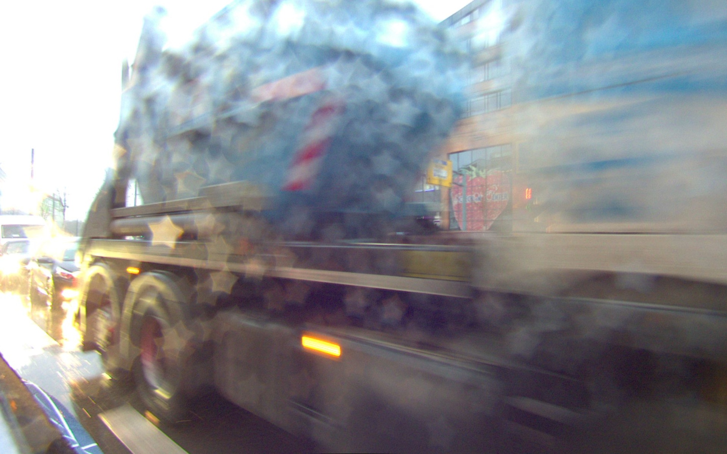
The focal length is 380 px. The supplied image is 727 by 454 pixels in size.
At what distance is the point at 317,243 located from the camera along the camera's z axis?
2.60 m

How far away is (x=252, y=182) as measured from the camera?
2.75 m

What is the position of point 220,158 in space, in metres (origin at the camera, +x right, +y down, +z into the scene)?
(-1.10, -0.52, 3.02)

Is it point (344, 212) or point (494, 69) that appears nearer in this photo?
point (494, 69)

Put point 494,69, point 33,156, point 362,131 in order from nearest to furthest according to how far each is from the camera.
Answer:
1. point 494,69
2. point 362,131
3. point 33,156

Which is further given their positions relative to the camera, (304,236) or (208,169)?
(208,169)

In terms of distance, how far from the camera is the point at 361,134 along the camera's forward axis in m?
2.65

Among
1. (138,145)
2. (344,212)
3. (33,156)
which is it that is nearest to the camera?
(344,212)

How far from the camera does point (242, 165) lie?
113 inches

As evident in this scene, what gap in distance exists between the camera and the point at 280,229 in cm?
232

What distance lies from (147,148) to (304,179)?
236 cm

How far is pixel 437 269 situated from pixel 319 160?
1.85 meters

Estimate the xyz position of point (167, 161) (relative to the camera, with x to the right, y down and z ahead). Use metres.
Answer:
(-1.82, -0.60, 3.62)

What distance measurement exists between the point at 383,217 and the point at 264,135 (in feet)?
4.10

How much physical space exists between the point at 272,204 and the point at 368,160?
0.78 m

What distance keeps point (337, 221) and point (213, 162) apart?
1.11 metres

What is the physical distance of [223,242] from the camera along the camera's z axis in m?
3.05

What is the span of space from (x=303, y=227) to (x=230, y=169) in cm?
74

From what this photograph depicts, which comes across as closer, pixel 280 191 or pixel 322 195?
pixel 280 191

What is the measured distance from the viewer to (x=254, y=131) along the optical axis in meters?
2.80

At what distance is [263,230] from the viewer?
8.10ft

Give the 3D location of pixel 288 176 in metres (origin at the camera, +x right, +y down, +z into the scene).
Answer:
(-0.46, -0.32, 2.52)

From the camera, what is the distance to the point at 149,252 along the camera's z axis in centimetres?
305
